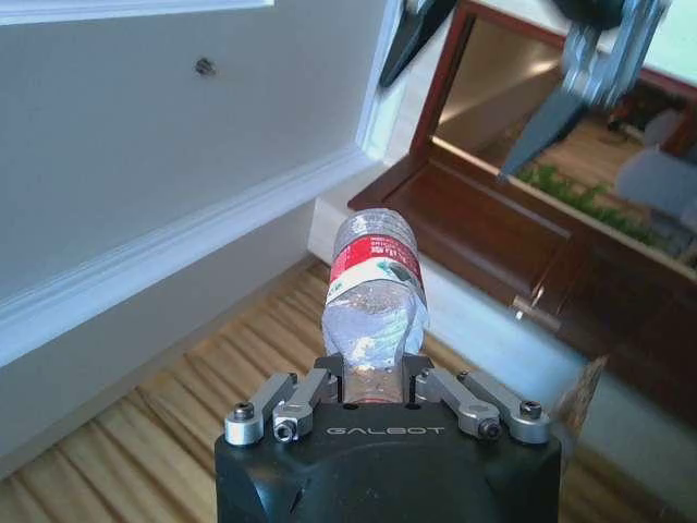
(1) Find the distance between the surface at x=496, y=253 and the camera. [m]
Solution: 1.80
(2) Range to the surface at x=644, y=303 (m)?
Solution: 1.64
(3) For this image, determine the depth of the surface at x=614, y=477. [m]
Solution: 1.89
